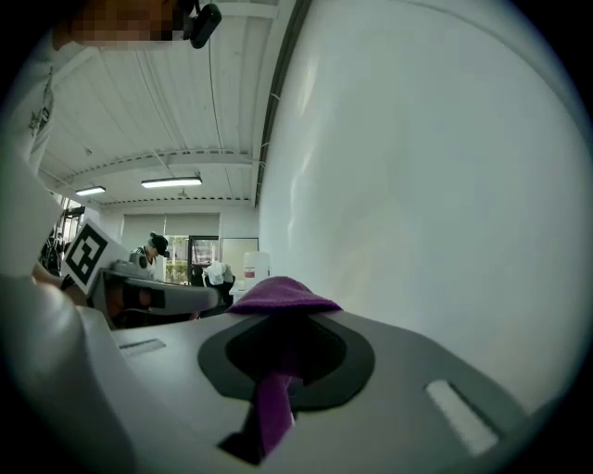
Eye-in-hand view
I need the actual distance from the spot at x=410, y=293 to the spot at x=202, y=214, not the on-screen one. (Unit: inches) -> 180.5
How far into the scene is the spot at x=410, y=293, counting from the camera, in inches? -> 5.8
depth of the spot at x=408, y=230
(Unit: inches) -> 6.1
Say which is nearer to the lens: the spot at x=337, y=271 or the spot at x=202, y=214. -> spot at x=337, y=271
For this image, determine the depth of the spot at x=242, y=205. (Unit: inches) -> 148.6
How far from the camera would you say the spot at x=235, y=252 is, in inches? -> 131.5
How far is the spot at x=334, y=253 from where the picture was taken, in inches? -> 12.7
